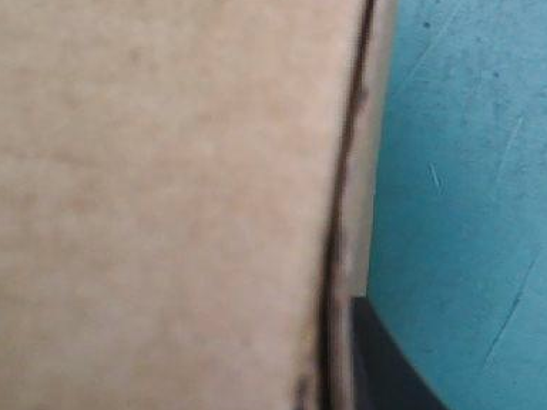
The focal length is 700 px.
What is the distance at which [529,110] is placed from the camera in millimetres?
247

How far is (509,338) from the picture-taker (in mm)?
256

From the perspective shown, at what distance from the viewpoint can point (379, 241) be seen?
10.31 inches

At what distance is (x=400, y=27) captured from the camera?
0.828 ft

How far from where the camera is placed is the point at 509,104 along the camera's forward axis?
0.25 m

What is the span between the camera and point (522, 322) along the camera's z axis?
255 millimetres

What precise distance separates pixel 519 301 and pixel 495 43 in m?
0.09

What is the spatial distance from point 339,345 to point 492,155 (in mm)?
169

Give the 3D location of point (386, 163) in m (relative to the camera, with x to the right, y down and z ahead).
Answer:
(0.042, -0.016, 0.258)

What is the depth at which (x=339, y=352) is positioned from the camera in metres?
0.10

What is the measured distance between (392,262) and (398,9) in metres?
0.09

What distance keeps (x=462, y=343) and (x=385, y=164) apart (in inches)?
2.82

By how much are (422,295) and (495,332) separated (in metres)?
0.03

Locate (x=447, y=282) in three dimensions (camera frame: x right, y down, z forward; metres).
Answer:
(0.064, 0.029, 0.258)

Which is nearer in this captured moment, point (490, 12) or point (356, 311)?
point (356, 311)

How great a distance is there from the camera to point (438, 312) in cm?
26.0

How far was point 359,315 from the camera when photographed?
109 millimetres

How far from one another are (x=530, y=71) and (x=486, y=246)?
0.07 meters

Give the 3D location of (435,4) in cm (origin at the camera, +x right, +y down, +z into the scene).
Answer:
(5.9, -7.3, 24.9)
